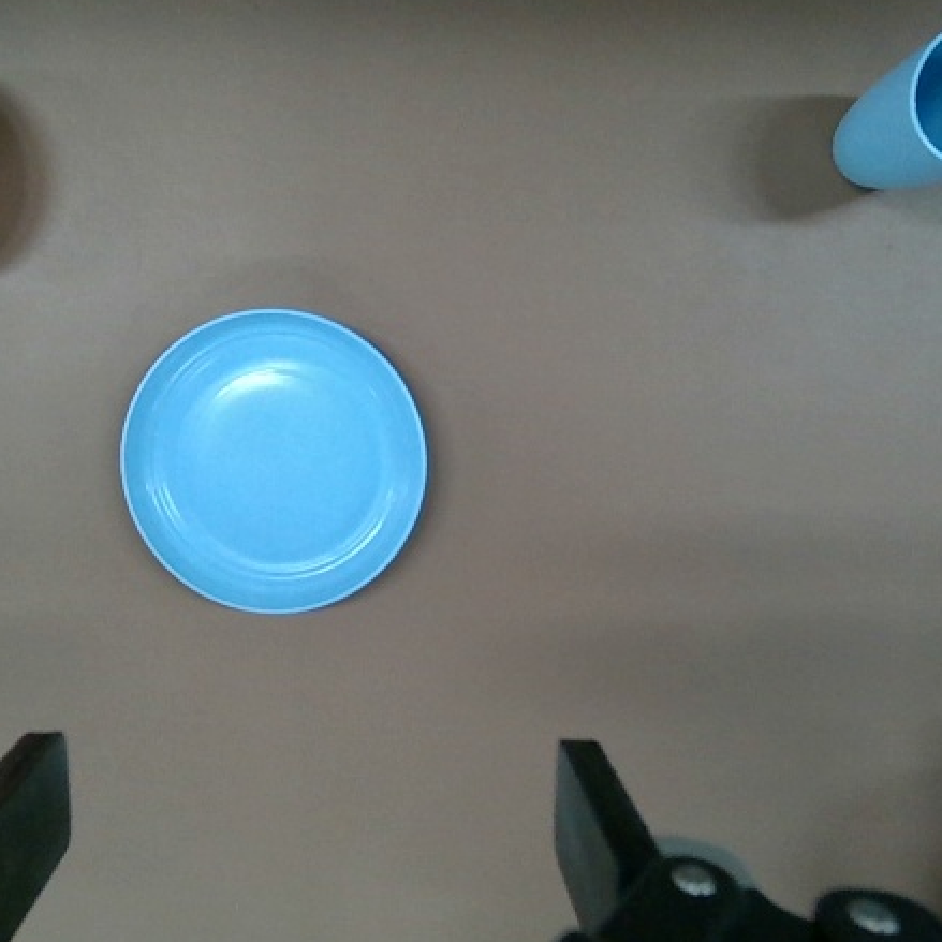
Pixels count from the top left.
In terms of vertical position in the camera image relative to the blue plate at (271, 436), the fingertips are further down.
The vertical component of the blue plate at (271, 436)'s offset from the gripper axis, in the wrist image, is 27 mm up.
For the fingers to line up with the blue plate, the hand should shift 54 mm to the left.
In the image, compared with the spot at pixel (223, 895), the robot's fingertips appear higher.
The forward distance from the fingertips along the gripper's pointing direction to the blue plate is 397 mm.
